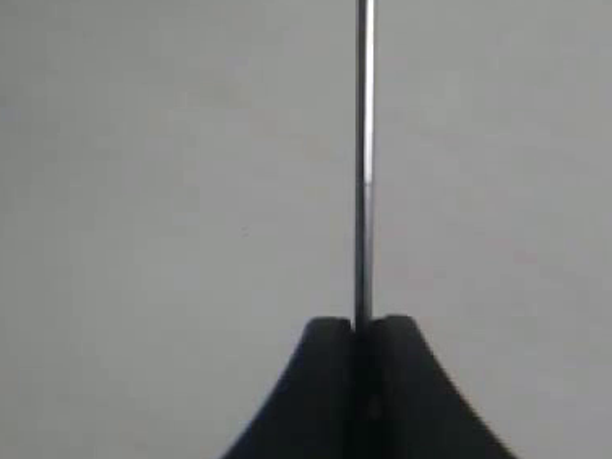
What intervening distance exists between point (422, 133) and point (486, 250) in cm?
4.2

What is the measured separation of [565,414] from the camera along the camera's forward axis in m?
0.254

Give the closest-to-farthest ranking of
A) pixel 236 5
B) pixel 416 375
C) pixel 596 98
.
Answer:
pixel 416 375
pixel 596 98
pixel 236 5

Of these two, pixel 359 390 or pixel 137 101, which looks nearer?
pixel 359 390

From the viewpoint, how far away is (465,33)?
247 millimetres

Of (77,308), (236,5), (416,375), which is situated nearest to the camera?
(416,375)

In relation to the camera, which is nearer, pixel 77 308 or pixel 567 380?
pixel 567 380

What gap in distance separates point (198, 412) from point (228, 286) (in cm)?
4.4

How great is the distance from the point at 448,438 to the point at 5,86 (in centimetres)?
24.2

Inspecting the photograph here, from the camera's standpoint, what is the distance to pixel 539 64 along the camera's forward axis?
243 mm

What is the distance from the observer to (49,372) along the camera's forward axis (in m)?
0.291

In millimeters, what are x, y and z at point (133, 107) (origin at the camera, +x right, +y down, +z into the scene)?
(-58, -42, 274)

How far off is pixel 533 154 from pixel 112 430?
170 millimetres

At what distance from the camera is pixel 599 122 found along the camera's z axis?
0.241 meters

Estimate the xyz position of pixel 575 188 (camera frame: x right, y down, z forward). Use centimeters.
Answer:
(8.4, -1.2, 24.5)

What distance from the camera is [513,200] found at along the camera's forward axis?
249 millimetres

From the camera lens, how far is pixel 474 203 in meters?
0.252

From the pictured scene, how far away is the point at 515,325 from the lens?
254 millimetres

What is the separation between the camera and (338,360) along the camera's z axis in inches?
4.05

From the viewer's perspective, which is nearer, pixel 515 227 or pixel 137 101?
pixel 515 227

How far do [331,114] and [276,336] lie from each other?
7.6 centimetres

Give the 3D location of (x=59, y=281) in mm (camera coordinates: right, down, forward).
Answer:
(-85, 17, 286)

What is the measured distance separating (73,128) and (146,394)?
9.4 centimetres
